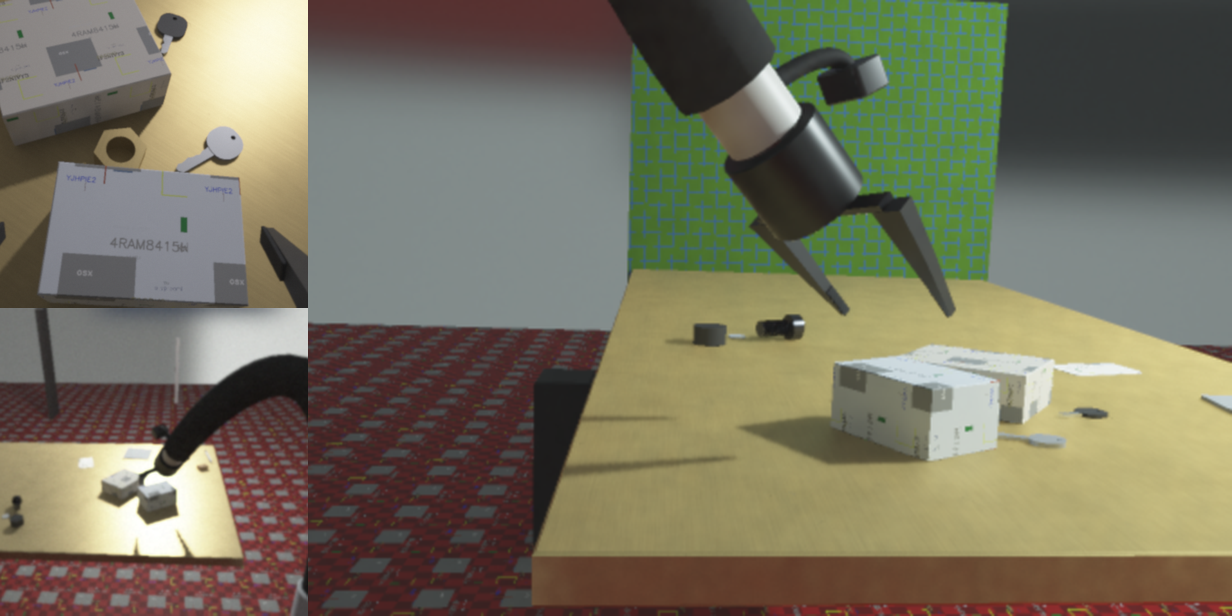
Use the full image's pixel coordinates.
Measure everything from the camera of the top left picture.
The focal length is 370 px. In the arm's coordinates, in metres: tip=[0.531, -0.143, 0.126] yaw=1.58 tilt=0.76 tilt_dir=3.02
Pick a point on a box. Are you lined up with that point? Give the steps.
Box: at (144, 239)
Where the gripper would land, going straight down: (125, 251)
Gap right in the image ~ 0.009 m
Gap up in the image ~ 0.007 m
Image right, in the arm's axes = (cos(yaw), sin(yaw)) = (cos(1.58), sin(1.58)) = (-0.009, 1.000)
Image up, in the arm's axes = (-sin(yaw), cos(yaw)) = (-1.000, -0.009)
Move = gap right * image right + gap up * image up = 0.009 * (-0.009, 1.000) + 0.007 * (-1.000, -0.009) = (-0.007, 0.009) m
Goal = tip + move = (0.531, -0.143) + (-0.007, 0.009) = (0.524, -0.134) m
Length of the move = sqrt((-0.007)**2 + 0.009**2) = 0.011 m
Lined up (within 0.02 m)? 0.011 < 0.02, so yes
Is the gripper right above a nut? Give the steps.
Nut: at (120, 141)
Where the gripper would land, going straight down: (125, 251)
Gap right in the image ~ -0.005 m
Gap up in the image ~ 0.086 m
Image right, in the arm's axes = (cos(yaw), sin(yaw)) = (cos(1.58), sin(1.58)) = (-0.009, 1.000)
Image up, in the arm's axes = (-sin(yaw), cos(yaw)) = (-1.000, -0.009)
Move = gap right * image right + gap up * image up = -0.005 * (-0.009, 1.000) + 0.086 * (-1.000, -0.009) = (-0.086, -0.006) m
Goal = tip + move = (0.531, -0.143) + (-0.086, -0.006) = (0.445, -0.149) m
Length of the move = sqrt((-0.086)**2 + (-0.006)**2) = 0.086 m
Lined up (within 0.02 m)? 0.086 >= 0.02, so no
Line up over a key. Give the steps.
Key: at (216, 148)
Where the gripper would land, going straight down: (125, 251)
Gap right in the image ~ 0.067 m
Gap up in the image ~ 0.088 m
Image right, in the arm's axes = (cos(yaw), sin(yaw)) = (cos(1.58), sin(1.58)) = (-0.009, 1.000)
Image up, in the arm's axes = (-sin(yaw), cos(yaw)) = (-1.000, -0.009)
Move = gap right * image right + gap up * image up = 0.067 * (-0.009, 1.000) + 0.088 * (-1.000, -0.009) = (-0.089, 0.066) m
Goal = tip + move = (0.531, -0.143) + (-0.089, 0.066) = (0.442, -0.077) m
Length of the move = sqrt((-0.089)**2 + 0.066**2) = 0.111 m
Already lined up (within 0.02 m)? 0.111 >= 0.02, so no
